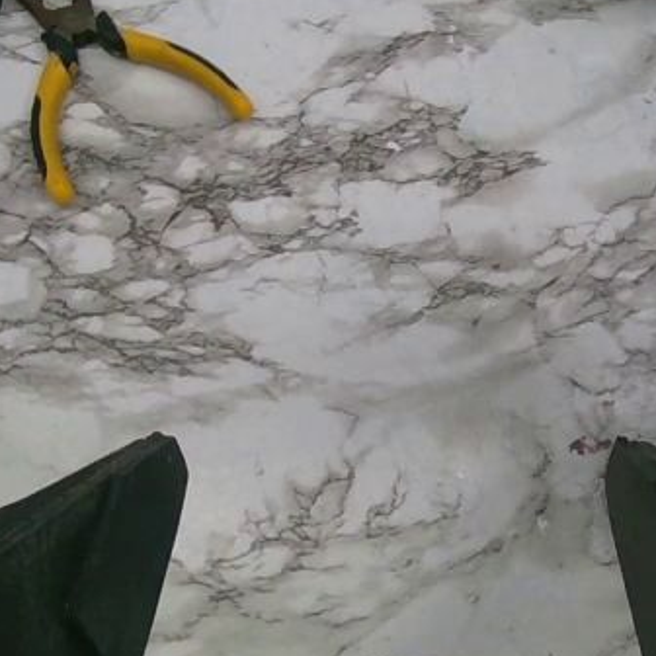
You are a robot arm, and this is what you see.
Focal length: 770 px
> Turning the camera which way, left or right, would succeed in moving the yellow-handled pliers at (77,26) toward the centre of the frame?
Left
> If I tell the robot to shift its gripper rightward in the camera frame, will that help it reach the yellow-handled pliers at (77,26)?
No
